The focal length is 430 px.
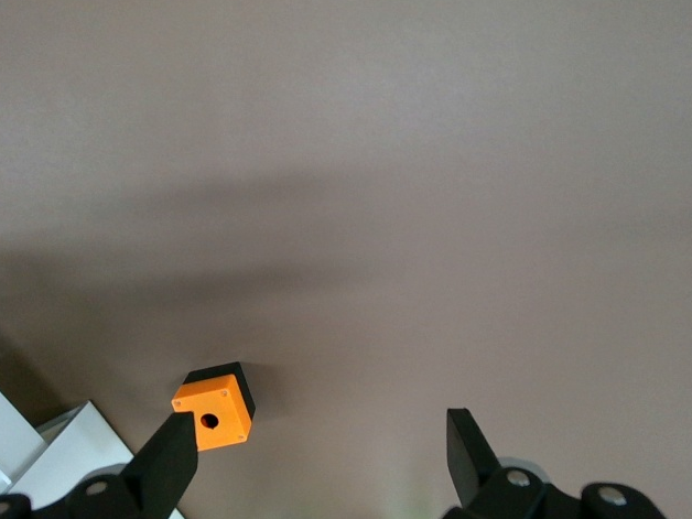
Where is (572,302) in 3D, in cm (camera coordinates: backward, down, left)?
(-54.5, 5.6, -29.2)

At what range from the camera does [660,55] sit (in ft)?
1.516

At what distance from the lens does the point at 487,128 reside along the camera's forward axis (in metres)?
0.482

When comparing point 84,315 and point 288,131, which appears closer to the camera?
point 288,131

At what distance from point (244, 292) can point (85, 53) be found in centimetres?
31.2

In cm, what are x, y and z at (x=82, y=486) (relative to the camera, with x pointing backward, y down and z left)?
(-10.6, 5.7, 6.6)

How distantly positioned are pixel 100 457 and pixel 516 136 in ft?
2.120

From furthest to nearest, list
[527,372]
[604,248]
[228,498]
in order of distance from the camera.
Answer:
[228,498] > [527,372] > [604,248]

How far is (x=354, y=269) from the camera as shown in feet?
1.730

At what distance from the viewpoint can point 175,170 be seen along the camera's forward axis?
0.490 meters

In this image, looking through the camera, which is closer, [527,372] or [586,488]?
[586,488]

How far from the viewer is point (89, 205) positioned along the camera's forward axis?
1.640 ft

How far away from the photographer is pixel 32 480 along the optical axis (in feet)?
1.477

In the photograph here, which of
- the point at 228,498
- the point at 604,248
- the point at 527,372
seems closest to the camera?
the point at 604,248

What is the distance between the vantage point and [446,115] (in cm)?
47.7

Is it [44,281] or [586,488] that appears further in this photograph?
[44,281]

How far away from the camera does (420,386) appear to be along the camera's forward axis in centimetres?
57.7

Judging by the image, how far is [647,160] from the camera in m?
0.494

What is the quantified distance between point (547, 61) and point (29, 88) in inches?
22.26

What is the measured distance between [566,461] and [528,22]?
59.0 cm

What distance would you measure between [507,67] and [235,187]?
1.092ft

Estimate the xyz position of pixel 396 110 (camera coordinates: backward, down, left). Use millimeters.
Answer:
(-475, -166, -56)

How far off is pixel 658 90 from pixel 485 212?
0.754 feet
